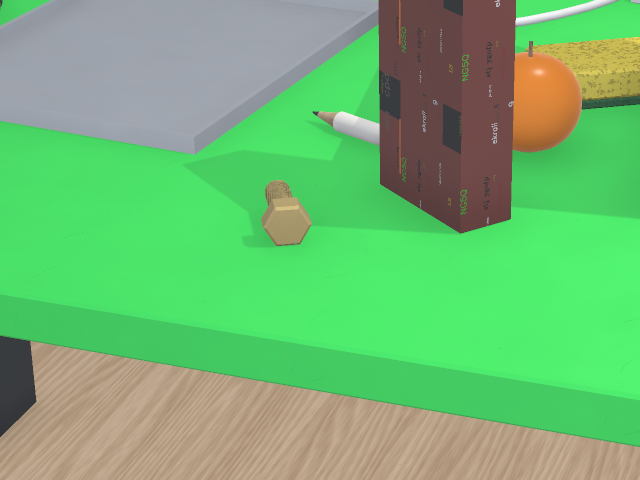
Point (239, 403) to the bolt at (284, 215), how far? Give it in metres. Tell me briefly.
Roughly 1.17 m in a straight line.
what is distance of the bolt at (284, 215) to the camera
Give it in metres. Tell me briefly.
1.06 m, roughly.
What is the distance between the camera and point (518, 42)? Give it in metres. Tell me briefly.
I'd say 1.39 m.
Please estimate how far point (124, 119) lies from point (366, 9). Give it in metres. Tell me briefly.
That's roughly 0.28 m.
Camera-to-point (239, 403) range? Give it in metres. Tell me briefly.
The camera is 2.21 m from point (239, 403).
